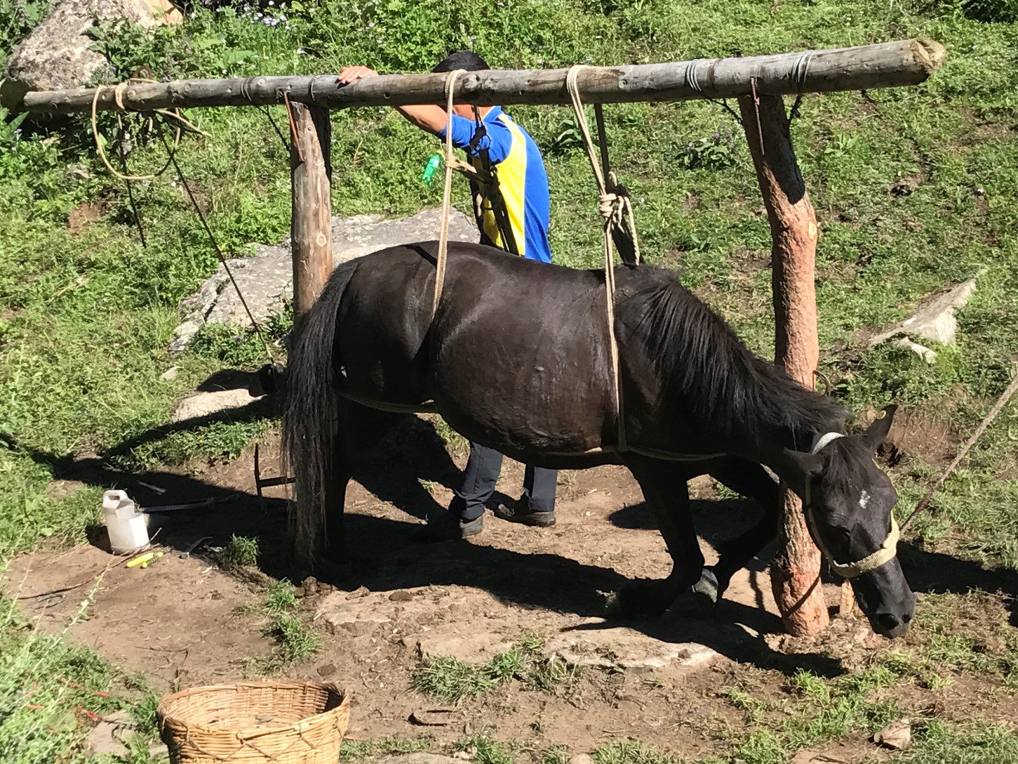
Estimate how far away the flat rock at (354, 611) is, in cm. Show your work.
Opposite edges: (316, 613), (395, 614)
Real span: about 37.2 cm
Span in pixels = sqrt((395 - 316)^2 + (614 - 613)^2) = 79 px
Focal length: about 1250 px
Depth = focal length * real span / span in pixels = 1250 * 37.2 / 79 = 588.6 cm
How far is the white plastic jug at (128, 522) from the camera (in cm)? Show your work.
Opposite edges: (121, 489), (131, 554)
Real span: about 35.0 cm
Span in pixels = sqrt((131 - 121)^2 + (554 - 489)^2) = 66 px
Depth = focal length * real span / span in pixels = 1250 * 35.0 / 66 = 662.9 cm
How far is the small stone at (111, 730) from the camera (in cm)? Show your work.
Opposite edges: (85, 735), (133, 734)
Real span: about 18.8 cm
Span in pixels = sqrt((133 - 85)^2 + (735 - 734)^2) = 48 px
Depth = focal length * real span / span in pixels = 1250 * 18.8 / 48 = 489.6 cm
